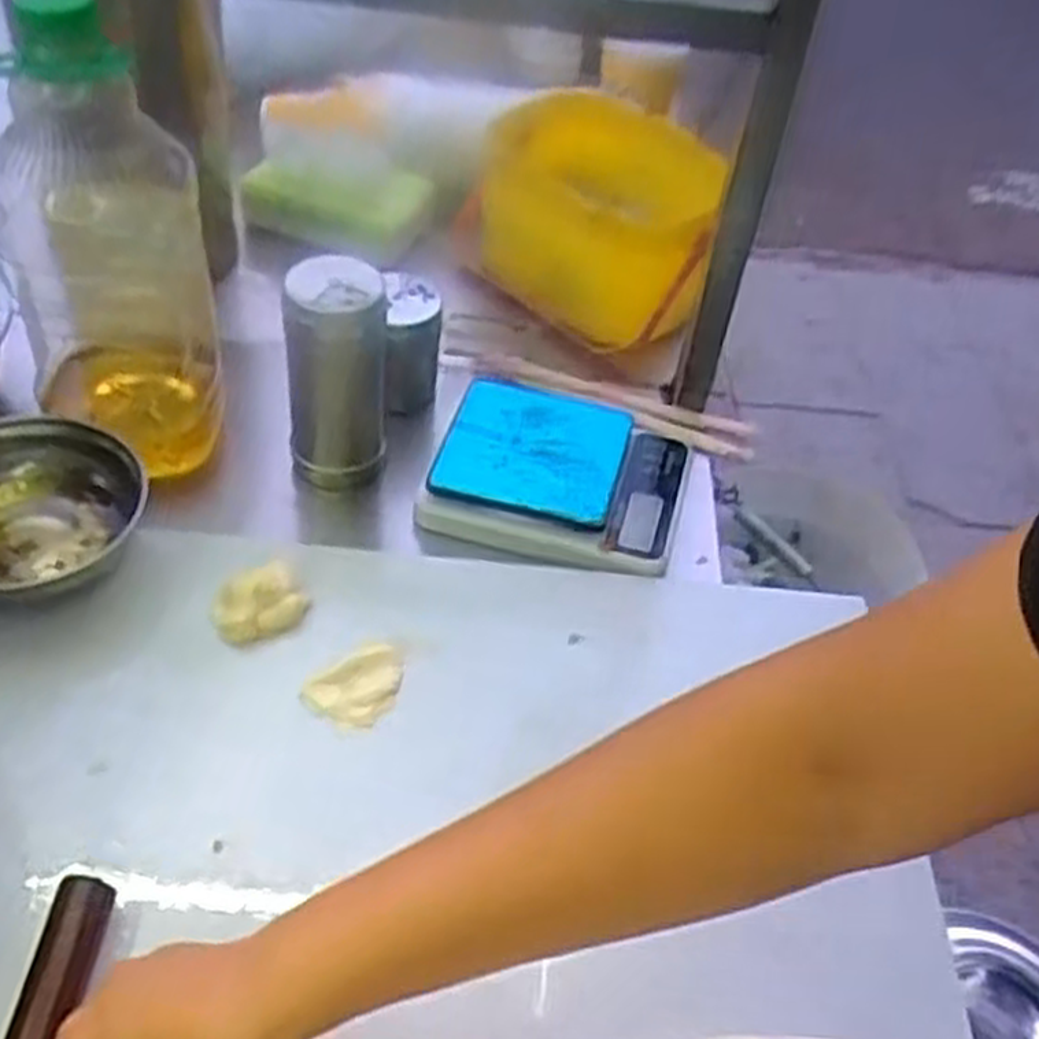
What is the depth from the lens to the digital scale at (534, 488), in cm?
74.6
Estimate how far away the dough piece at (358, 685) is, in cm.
61.2
